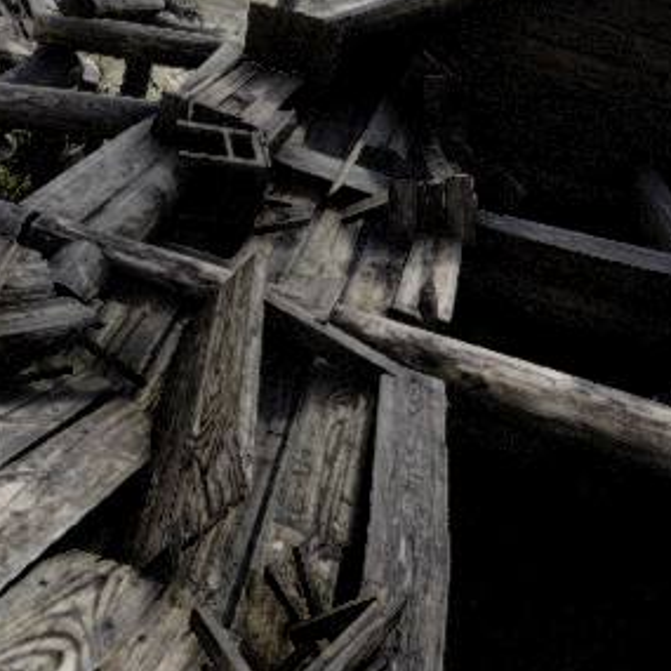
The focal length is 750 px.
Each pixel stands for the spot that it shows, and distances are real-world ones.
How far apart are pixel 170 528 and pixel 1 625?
637 mm

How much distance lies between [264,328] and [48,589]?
231cm

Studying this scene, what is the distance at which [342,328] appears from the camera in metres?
4.68

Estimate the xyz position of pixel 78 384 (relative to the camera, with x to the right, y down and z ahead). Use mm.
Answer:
(-1273, 217, 3859)

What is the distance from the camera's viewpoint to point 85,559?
9.36ft

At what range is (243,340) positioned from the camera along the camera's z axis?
3.49 meters

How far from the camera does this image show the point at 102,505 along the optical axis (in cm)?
320

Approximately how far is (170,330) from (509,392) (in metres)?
2.06

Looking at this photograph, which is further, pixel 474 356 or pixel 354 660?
pixel 474 356

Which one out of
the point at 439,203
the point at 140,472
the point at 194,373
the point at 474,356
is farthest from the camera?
the point at 439,203

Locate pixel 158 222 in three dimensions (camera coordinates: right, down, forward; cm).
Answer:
(-124, -81, 524)

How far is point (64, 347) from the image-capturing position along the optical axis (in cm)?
413

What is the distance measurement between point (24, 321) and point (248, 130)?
2819mm

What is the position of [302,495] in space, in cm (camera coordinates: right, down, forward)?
(-16, 73, 380)

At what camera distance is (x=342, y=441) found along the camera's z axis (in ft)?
13.5

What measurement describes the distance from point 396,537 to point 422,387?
1.05 m

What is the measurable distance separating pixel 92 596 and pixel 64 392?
4.32ft

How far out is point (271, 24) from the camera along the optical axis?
7.32m

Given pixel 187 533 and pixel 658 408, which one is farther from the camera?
pixel 658 408

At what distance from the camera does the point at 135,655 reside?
8.45ft

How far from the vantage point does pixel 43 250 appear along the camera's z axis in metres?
4.60

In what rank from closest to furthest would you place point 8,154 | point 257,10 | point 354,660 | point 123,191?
point 354,660 < point 123,191 < point 257,10 < point 8,154

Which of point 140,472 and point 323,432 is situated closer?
point 140,472
